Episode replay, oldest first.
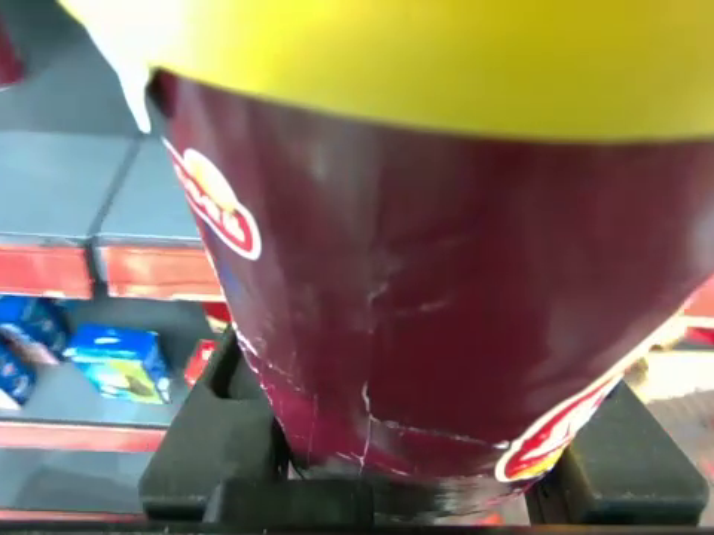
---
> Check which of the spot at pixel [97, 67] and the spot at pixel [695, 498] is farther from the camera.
the spot at pixel [97, 67]
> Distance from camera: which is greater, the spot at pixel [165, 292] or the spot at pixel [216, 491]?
the spot at pixel [165, 292]
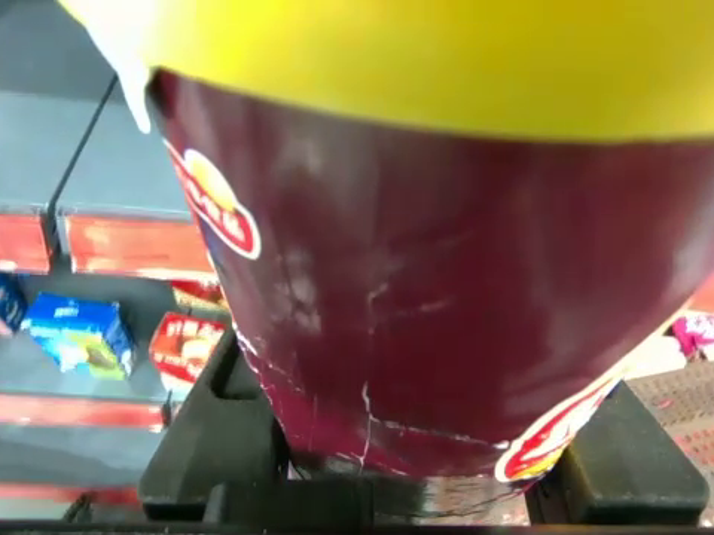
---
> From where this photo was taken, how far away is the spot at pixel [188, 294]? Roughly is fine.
~26 in
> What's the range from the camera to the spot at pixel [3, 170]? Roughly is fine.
~15 in
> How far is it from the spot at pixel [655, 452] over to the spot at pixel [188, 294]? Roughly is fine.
~25 in
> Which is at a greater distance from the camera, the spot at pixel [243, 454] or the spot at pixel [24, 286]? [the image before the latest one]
the spot at pixel [24, 286]
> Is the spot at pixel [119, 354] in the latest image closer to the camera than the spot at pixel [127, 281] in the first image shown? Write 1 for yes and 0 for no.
0
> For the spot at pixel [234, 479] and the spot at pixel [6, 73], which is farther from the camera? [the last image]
the spot at pixel [6, 73]
